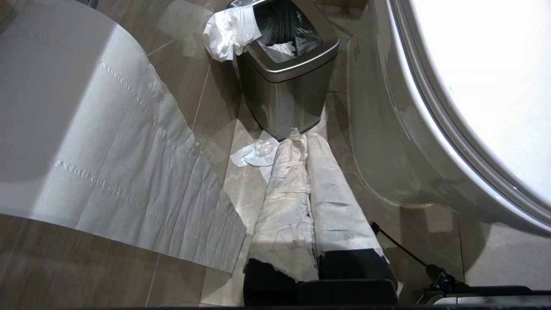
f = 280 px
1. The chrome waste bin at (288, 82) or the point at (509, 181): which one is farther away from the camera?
the chrome waste bin at (288, 82)
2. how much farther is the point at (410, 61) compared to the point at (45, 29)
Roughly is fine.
23 cm
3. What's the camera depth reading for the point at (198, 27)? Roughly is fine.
47 cm
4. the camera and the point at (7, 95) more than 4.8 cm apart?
yes
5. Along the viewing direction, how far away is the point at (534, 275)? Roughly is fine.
66 cm
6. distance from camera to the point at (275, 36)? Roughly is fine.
71 cm
